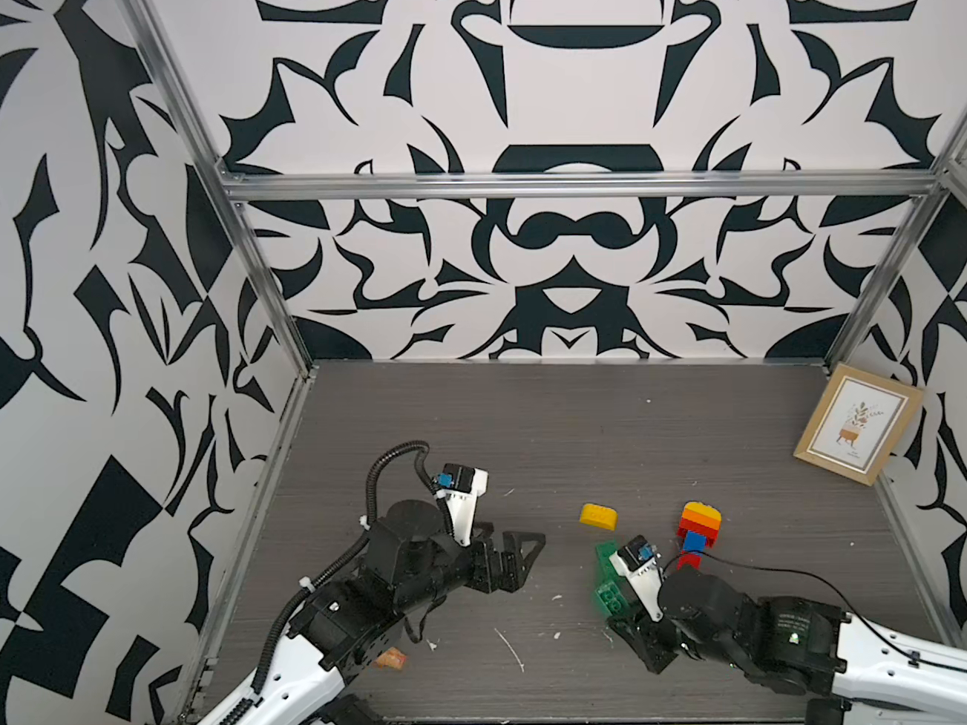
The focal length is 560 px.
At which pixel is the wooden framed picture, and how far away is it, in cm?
(861, 417), 100.9 cm
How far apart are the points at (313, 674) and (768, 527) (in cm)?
76.1
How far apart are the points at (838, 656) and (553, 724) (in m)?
0.450
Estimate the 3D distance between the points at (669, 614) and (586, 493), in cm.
48.5
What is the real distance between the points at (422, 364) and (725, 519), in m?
0.699
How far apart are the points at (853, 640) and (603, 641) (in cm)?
42.4
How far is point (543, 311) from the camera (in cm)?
116.6
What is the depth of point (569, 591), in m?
0.907
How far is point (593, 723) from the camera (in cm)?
80.8
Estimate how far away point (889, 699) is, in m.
0.499
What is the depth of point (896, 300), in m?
1.082
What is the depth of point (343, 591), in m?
0.562
